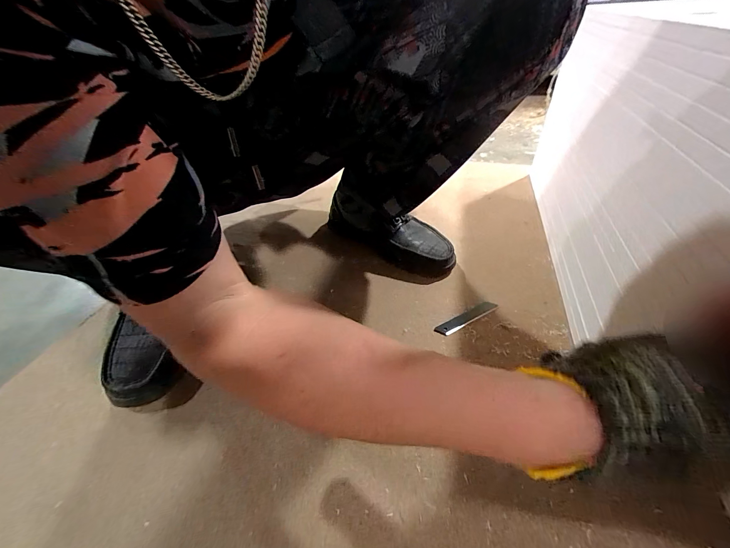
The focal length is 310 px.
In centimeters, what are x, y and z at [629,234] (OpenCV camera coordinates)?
(26.4, -3.9, 30.9)

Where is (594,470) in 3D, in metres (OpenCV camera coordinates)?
(0.109, 0.094, 0.147)

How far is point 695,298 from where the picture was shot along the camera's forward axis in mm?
218

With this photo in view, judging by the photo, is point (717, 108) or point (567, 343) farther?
point (567, 343)

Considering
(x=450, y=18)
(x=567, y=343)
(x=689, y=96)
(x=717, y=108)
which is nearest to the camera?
(x=450, y=18)

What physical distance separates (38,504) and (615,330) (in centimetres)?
55.6

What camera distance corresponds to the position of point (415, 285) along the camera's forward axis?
481mm

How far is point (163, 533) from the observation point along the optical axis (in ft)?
0.85

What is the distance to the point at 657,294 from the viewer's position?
25.4 centimetres

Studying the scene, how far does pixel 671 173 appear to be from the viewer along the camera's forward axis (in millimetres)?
262

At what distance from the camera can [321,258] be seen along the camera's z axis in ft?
1.78

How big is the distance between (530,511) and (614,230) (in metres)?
0.29

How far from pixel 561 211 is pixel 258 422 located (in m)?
0.54

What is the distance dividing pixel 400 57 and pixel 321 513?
37.6cm

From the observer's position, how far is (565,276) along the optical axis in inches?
17.61

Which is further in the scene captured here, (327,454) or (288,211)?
(288,211)

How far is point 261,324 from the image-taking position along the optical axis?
7.37 inches

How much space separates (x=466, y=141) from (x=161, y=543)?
0.44 metres

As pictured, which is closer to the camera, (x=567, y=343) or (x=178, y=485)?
(x=178, y=485)

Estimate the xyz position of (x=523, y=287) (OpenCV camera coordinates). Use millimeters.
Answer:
(240, 21, 468)

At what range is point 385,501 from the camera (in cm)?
27.4

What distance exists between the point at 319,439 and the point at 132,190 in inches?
10.90

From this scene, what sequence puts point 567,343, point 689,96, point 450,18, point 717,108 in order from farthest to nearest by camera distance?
point 567,343
point 689,96
point 717,108
point 450,18
